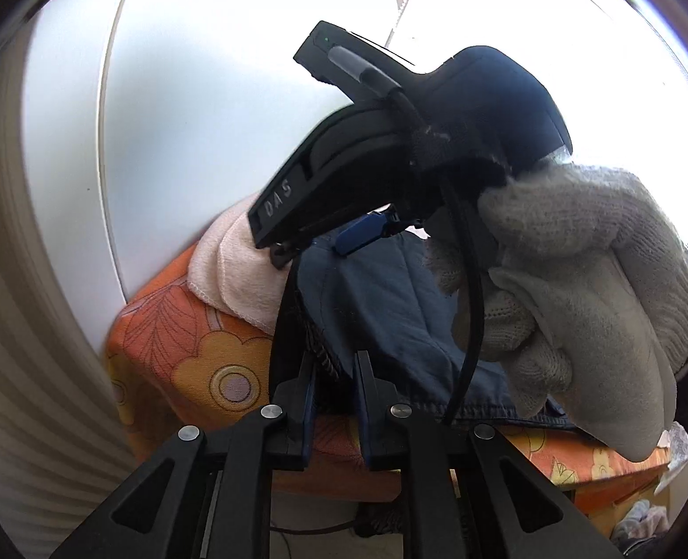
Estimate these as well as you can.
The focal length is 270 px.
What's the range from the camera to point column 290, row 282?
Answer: The depth is 0.162 m.
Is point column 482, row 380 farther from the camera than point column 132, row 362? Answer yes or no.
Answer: yes
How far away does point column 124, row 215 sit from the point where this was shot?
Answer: Looks like 0.112 m.
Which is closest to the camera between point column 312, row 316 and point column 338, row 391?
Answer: point column 338, row 391
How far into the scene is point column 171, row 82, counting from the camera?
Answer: That's 0.099 m.
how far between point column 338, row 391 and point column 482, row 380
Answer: Best guess: 0.112 m.
